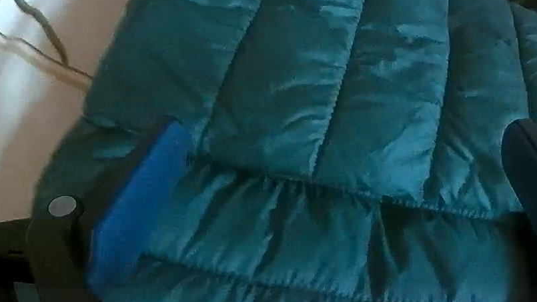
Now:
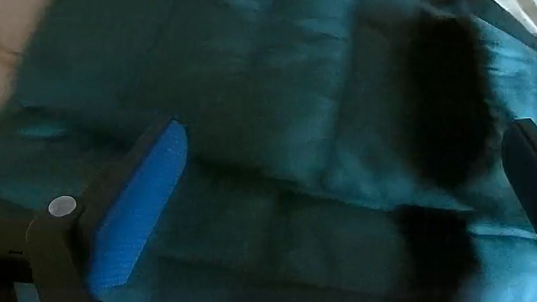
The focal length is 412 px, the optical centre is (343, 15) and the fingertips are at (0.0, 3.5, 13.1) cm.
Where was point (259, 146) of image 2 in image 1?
[361, 158]
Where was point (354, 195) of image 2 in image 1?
[464, 206]
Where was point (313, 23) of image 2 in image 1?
[410, 28]
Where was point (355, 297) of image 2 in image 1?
out of view
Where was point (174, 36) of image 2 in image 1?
[262, 47]
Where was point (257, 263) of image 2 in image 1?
[361, 284]
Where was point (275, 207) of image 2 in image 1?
[380, 224]
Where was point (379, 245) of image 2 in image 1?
[495, 257]
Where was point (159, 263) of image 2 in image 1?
[254, 290]
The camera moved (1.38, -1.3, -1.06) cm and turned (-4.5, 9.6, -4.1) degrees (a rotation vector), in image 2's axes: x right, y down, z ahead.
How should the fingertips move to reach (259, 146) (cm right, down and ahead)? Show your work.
Match in image 1: (361, 158)
Lens distortion: too large to triangulate
Estimated depth ≈ 17.0 cm
Right of the camera ≈ -3.7 cm
Down from the camera ≈ 5.7 cm
From the fingertips = (right, down, depth) - fingertips = (-3.7, 5.7, 17.0) - (0.0, 3.5, 13.1) = (-3.7, 2.2, 3.9) cm
Between the fingers? no
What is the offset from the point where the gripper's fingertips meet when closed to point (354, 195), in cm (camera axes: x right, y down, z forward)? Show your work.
Match in image 1: (464, 206)
Lens distortion: too large to triangulate
Estimated depth ≈ 18.3 cm
Right of the camera ≈ 0.5 cm
Down from the camera ≈ 8.6 cm
From the fingertips = (right, down, depth) - fingertips = (0.5, 8.6, 18.3) - (0.0, 3.5, 13.1) = (0.5, 5.1, 5.2) cm
Between the fingers? no
